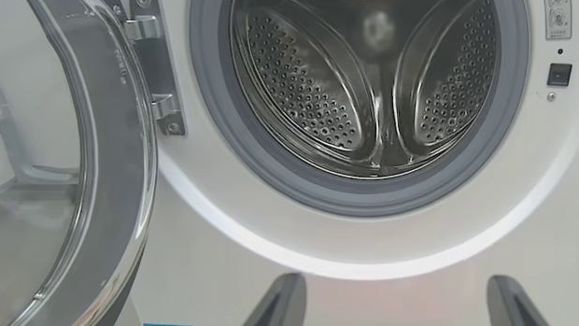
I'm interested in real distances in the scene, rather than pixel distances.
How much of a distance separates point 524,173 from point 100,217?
0.405 m

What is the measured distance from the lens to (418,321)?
1.901ft

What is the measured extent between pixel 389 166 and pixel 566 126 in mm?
195

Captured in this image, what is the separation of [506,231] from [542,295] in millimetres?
110

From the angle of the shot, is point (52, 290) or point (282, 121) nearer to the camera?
point (52, 290)

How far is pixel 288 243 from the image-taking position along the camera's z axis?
56.6cm

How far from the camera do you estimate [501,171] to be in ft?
1.564

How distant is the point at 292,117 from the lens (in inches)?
22.23

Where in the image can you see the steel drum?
(367,45)

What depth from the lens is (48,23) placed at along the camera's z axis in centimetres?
39.8

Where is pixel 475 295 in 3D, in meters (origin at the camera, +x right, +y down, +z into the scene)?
(0.235, 0.168, 0.540)

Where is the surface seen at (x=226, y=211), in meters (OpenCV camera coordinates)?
(-0.071, 0.058, 0.566)

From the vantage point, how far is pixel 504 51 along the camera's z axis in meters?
0.437

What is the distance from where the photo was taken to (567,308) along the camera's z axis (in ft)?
1.664

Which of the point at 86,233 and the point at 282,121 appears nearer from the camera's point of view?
the point at 86,233

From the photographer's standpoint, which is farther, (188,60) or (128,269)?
(188,60)

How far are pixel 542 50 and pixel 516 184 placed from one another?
139mm

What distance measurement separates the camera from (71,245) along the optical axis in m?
0.397
